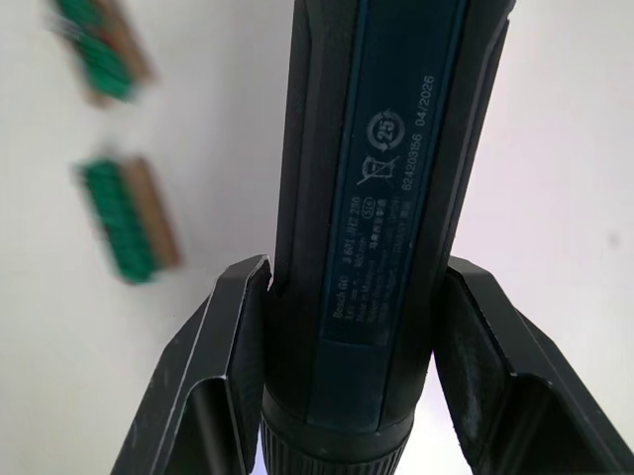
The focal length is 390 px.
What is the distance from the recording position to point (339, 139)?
0.208ft

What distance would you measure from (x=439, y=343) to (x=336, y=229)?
37mm

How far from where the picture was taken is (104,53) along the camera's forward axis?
0.15 meters

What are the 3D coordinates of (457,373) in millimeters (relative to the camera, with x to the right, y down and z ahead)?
(27, 26, 73)

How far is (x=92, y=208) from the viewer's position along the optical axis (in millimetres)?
162

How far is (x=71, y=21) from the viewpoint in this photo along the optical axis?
15.3 cm

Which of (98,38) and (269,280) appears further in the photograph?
(98,38)

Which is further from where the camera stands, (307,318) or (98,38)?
(98,38)

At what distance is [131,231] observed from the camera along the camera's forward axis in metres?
0.16

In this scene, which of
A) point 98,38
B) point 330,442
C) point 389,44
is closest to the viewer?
point 389,44

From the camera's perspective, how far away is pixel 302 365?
78 millimetres

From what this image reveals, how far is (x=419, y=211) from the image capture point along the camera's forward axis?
0.07 metres

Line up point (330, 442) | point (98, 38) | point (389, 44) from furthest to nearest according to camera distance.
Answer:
point (98, 38), point (330, 442), point (389, 44)

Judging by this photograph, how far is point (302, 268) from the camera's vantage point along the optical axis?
7.3 centimetres

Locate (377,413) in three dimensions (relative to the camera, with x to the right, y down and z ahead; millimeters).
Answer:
(13, 37, 80)

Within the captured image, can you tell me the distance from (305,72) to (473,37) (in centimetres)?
2.7

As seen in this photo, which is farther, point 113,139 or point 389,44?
point 113,139

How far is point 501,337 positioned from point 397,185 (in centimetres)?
3.0

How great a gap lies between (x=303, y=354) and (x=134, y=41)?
0.473 feet

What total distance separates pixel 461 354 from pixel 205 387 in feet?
0.15

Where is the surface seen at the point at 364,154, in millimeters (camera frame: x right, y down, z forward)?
(8, -13, 63)

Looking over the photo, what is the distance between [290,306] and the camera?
3.01 inches

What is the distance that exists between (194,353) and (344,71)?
0.167 feet
